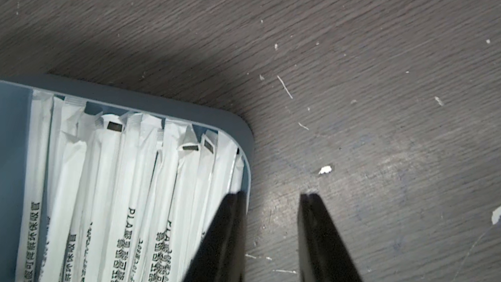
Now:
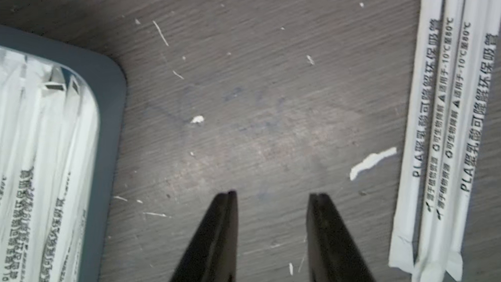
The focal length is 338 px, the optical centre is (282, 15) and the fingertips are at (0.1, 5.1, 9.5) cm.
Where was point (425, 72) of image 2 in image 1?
out of view
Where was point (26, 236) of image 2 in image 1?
out of view
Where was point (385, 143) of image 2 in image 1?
out of view
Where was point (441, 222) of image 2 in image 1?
out of view
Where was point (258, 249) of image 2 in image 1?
out of view
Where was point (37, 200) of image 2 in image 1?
[174, 263]
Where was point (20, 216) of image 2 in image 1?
[155, 280]
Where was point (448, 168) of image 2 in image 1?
out of view
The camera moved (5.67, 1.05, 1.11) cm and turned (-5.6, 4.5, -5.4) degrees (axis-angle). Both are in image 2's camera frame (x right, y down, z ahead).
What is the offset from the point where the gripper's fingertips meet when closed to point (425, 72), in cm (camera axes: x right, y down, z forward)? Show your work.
Match in image 1: out of view, so can't triangulate
Estimated depth ≈ 19.2 cm
Right of the camera ≈ 8.1 cm
Down from the camera ≈ 3.0 cm
Offset = (right, down, depth) - fingertips = (8.1, 3.0, 19.2) - (0.1, 5.1, 9.5) = (8.0, -2.1, 9.7) cm
Between the fingers? no
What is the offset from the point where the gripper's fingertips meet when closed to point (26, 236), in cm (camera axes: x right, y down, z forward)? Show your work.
Match in image 1: out of view, so can't triangulate
Estimated depth ≈ 23.4 cm
Right of the camera ≈ -17.8 cm
Down from the camera ≈ 14.3 cm
Offset = (right, down, depth) - fingertips = (-17.8, 14.3, 23.4) - (0.1, 5.1, 9.5) = (-17.9, 9.2, 13.9) cm
Between the fingers? no
